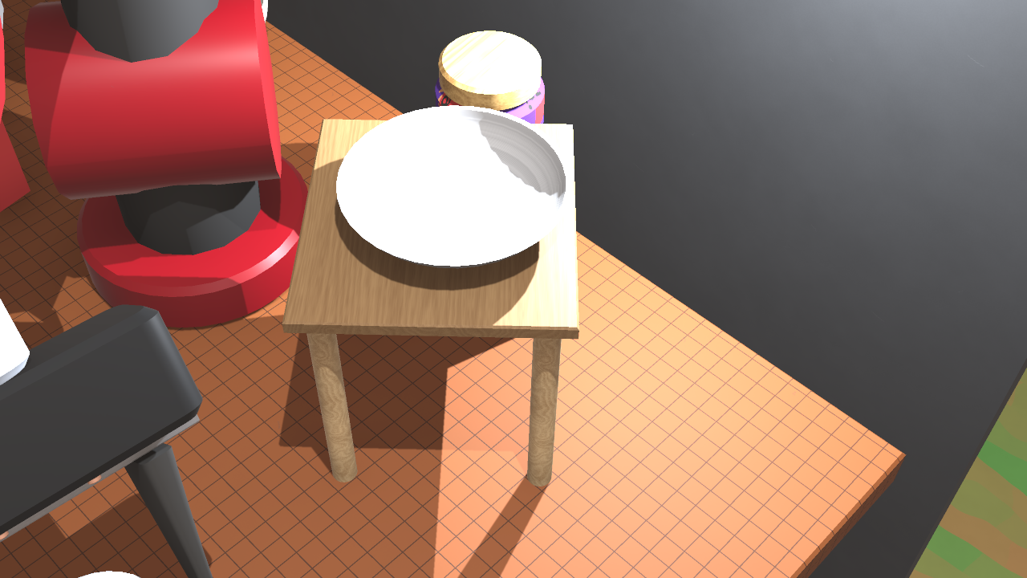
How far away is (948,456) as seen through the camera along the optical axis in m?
0.812

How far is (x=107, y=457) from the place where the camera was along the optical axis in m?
0.394

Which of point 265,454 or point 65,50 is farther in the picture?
point 265,454

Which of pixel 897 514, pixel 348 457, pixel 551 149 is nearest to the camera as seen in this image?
pixel 551 149

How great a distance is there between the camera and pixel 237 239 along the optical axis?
2.226 ft

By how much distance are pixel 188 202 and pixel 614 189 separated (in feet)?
1.270

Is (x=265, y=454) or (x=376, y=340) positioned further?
(x=376, y=340)

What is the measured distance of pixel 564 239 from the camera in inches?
21.14

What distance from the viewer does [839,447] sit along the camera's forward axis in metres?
0.628

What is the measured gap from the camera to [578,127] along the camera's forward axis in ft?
2.998

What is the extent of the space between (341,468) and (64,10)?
0.903ft

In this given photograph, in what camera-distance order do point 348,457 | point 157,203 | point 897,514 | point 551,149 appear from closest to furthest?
point 551,149, point 348,457, point 157,203, point 897,514

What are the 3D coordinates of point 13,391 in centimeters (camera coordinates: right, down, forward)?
(-16.4, 3.4, 37.6)

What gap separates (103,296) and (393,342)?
178 mm

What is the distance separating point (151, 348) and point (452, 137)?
21.4 cm

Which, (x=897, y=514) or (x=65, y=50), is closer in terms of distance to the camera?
(x=65, y=50)

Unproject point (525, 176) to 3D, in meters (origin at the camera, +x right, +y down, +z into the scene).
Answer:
(0.006, -0.055, 0.555)

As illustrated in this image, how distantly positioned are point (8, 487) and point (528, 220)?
0.255m

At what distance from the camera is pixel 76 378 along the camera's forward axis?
38.7cm

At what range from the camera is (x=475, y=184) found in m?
0.556

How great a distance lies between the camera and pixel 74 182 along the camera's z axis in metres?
0.604

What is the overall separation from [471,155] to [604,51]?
12.17 inches

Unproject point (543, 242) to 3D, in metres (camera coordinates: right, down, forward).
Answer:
(0.014, -0.022, 0.535)
